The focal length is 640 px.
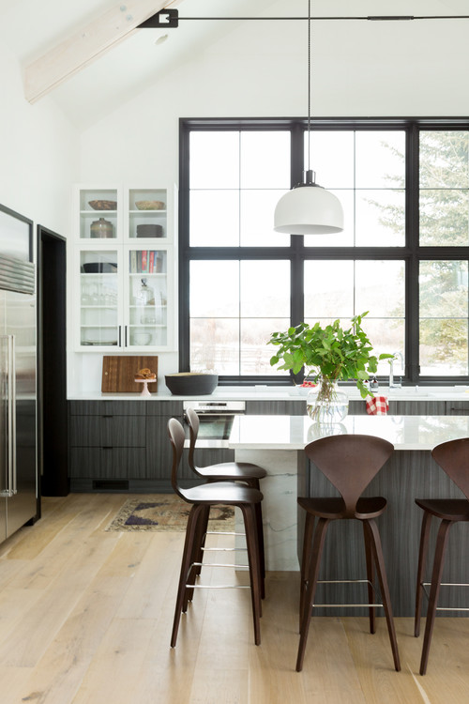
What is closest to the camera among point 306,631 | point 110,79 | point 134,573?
point 306,631

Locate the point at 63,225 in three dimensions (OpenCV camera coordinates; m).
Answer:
(-1.43, -1.05, 5.36)

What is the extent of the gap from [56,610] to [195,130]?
4440 millimetres

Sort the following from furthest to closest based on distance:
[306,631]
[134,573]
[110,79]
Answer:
[110,79] → [134,573] → [306,631]

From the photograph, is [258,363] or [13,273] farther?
[258,363]

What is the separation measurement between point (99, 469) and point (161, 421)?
0.65 meters

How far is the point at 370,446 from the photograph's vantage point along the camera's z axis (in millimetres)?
2469

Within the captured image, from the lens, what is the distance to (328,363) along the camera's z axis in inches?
128

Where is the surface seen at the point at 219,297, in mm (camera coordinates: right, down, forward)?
(-145, -515, 6016)

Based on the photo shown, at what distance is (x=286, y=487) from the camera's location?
354cm

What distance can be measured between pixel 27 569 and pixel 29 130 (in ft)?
9.64

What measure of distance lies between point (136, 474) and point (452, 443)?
3.37 meters

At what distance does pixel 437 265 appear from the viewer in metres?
5.98

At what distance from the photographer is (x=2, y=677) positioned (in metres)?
2.44

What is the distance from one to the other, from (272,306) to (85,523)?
8.60 feet

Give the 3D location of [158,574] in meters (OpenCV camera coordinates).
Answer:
(-0.42, 1.22, 3.50)

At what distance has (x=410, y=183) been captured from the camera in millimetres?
5934

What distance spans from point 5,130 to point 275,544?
9.96 feet

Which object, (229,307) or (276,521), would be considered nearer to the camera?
(276,521)

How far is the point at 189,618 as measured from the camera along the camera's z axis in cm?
297

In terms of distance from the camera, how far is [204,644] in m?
2.71

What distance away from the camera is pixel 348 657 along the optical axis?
2617mm

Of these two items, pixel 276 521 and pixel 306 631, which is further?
pixel 276 521
